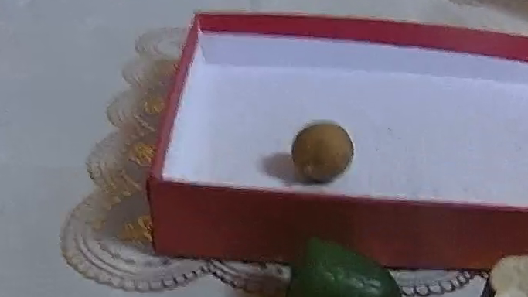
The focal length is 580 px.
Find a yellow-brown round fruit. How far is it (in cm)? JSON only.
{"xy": [322, 149], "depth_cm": 23.2}
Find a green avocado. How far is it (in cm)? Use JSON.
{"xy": [349, 292], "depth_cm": 16.4}
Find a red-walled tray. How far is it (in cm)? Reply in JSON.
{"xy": [495, 146], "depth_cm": 26.9}
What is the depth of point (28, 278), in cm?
20.3
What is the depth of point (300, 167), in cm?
23.8
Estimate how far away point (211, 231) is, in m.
0.200
